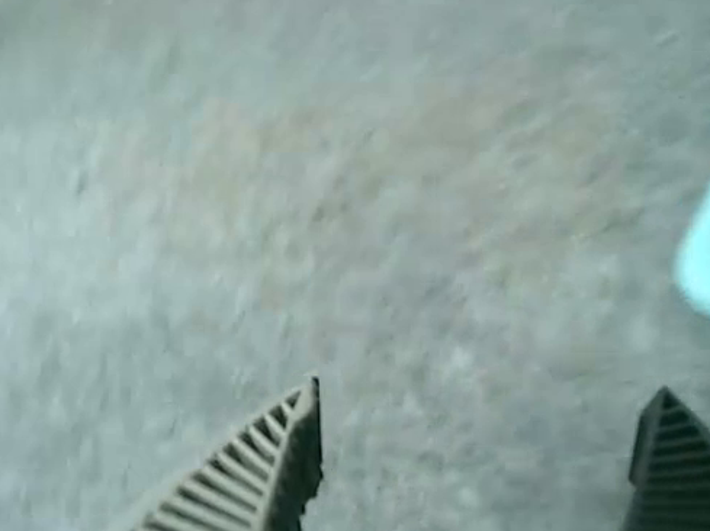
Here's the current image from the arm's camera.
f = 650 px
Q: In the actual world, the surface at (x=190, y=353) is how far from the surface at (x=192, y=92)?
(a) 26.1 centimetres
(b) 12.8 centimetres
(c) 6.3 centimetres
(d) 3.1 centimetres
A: b
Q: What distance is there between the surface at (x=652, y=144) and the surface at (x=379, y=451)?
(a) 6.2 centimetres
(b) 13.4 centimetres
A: b
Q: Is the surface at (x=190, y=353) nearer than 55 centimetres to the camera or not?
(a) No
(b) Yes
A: b
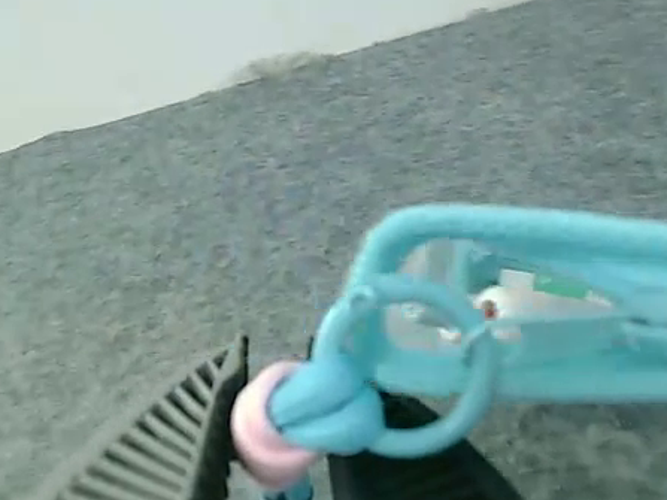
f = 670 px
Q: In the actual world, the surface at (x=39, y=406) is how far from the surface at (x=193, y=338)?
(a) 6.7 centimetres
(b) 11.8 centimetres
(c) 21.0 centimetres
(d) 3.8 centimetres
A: a
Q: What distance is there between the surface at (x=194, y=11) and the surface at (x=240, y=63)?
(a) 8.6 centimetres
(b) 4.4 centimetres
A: b
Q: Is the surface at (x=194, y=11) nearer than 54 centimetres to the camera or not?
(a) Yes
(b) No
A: a
